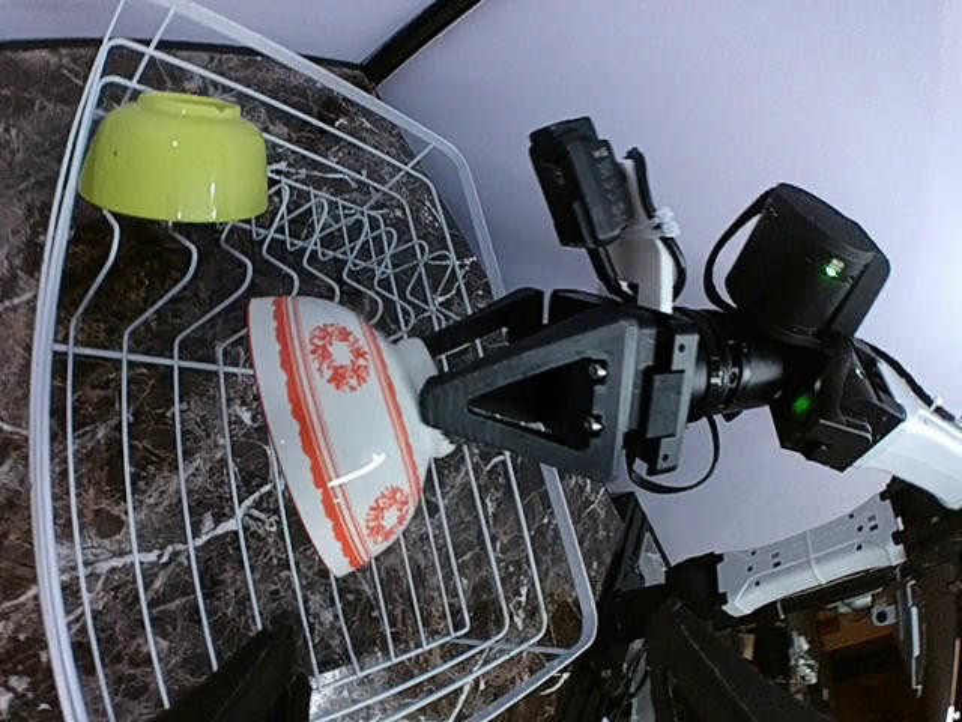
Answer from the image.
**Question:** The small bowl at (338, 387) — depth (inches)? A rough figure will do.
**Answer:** About 6 in.

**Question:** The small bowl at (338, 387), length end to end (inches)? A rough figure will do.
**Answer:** About 3 in.

